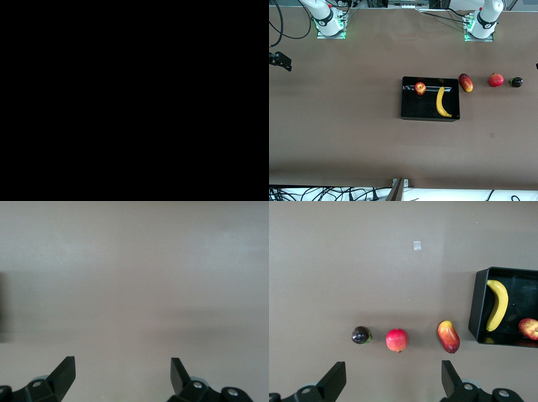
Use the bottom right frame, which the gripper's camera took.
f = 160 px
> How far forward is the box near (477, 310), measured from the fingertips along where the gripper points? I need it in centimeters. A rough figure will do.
37 centimeters.
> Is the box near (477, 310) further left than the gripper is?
No.
